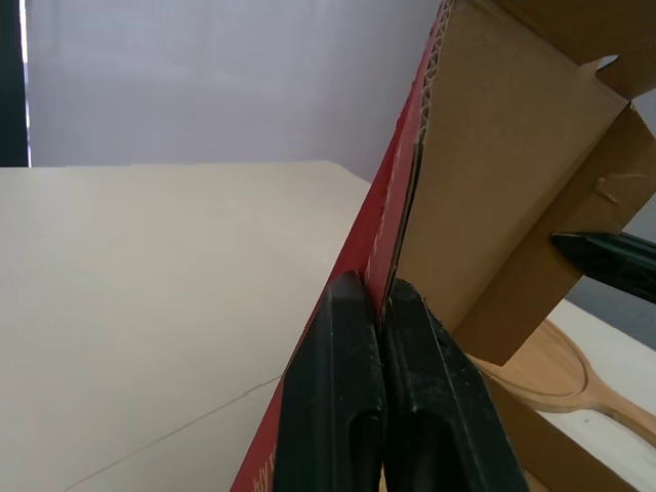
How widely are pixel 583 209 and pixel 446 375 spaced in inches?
8.70

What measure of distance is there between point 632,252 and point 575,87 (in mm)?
97

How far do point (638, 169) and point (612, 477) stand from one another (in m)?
0.200

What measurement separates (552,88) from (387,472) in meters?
0.194

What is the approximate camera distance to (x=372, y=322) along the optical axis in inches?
2.78

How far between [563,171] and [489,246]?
59 mm

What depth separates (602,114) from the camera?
0.715ft

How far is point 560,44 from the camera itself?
0.578 ft

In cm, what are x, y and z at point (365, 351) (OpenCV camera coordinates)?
(0.6, 1.7, 6.4)

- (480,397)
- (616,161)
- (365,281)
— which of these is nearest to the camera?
(480,397)

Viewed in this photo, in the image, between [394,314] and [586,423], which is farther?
[586,423]

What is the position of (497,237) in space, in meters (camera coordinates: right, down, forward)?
(0.100, -0.005, 0.240)

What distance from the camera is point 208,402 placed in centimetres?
27.4

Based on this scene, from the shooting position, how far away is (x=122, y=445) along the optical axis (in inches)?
9.16

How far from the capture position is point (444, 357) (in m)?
0.066

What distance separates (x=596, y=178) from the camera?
0.757 feet

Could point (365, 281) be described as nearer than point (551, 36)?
Yes

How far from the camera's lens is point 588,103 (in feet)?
0.683

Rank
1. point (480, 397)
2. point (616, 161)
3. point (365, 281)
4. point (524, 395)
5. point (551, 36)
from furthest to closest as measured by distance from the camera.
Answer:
1. point (524, 395)
2. point (616, 161)
3. point (551, 36)
4. point (365, 281)
5. point (480, 397)

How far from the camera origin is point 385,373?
6.4cm

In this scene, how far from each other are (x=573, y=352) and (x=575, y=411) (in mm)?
99

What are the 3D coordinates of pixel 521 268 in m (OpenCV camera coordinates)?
(0.124, 0.015, 0.261)

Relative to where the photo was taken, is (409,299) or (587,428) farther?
(587,428)
